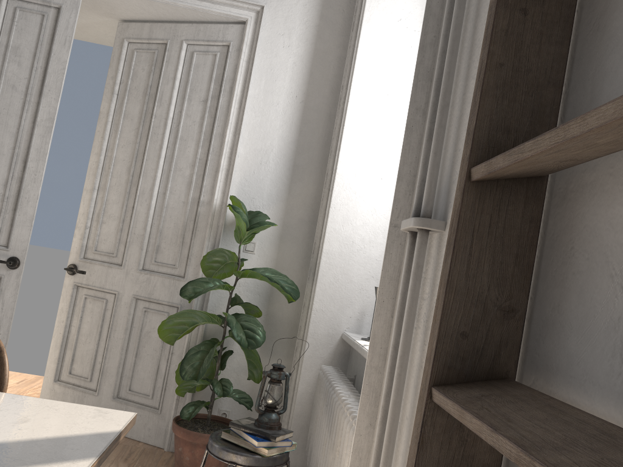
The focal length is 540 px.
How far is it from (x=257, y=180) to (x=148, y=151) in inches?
32.0

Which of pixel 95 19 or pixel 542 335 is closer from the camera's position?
pixel 542 335

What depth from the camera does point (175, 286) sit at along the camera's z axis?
3502mm

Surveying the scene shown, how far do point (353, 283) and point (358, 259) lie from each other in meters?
0.14

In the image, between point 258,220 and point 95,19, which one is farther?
point 95,19

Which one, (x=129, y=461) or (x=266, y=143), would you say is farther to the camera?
(x=266, y=143)

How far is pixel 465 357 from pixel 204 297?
2.95m

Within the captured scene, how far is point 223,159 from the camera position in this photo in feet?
11.5

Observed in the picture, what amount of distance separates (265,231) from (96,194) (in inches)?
50.4

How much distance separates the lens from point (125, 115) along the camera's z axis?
12.5 ft

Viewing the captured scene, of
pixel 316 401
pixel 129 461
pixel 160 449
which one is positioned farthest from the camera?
pixel 160 449

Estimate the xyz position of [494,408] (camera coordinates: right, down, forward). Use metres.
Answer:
(0.17, 0.16, 0.51)

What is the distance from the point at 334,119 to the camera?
3.59 meters

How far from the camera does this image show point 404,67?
327cm

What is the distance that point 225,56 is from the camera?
363 centimetres

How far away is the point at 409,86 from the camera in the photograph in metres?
3.27

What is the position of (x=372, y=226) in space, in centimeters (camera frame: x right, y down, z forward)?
(36, -7, 320)

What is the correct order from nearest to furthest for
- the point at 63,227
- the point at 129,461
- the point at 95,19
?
1. the point at 129,461
2. the point at 95,19
3. the point at 63,227

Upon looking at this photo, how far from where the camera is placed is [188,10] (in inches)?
141

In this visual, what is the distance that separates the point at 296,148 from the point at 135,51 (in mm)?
1403

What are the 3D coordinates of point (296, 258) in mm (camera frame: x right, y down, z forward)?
(-97, 134, 3514)

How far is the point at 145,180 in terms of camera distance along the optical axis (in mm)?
3674

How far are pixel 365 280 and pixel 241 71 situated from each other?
1596 millimetres
